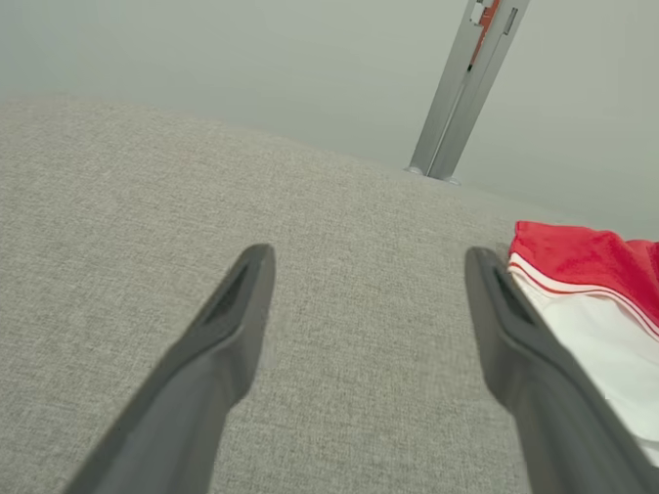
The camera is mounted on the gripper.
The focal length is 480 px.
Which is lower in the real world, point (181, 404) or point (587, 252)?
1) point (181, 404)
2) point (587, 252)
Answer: 2
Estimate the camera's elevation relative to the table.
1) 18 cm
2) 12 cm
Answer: 1
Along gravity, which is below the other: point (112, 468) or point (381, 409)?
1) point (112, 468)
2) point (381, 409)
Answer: 2
